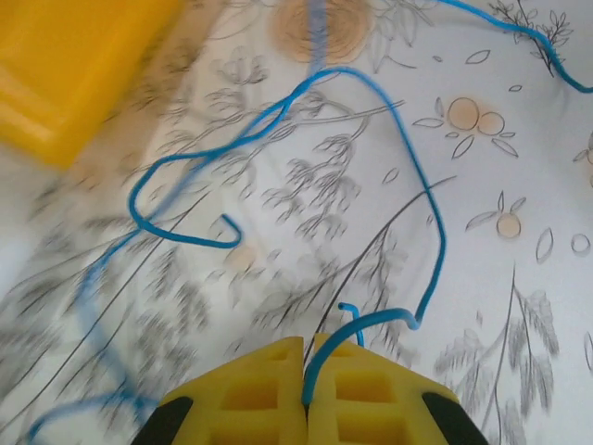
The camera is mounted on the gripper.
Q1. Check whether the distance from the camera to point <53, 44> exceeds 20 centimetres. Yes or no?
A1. no

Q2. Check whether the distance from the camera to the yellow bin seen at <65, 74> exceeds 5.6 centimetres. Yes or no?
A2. yes

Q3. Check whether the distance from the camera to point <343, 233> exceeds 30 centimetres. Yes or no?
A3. no

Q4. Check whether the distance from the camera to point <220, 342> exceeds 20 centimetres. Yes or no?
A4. no

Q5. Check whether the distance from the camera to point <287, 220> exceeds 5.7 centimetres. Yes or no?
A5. yes

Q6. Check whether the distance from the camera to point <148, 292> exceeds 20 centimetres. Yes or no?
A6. no

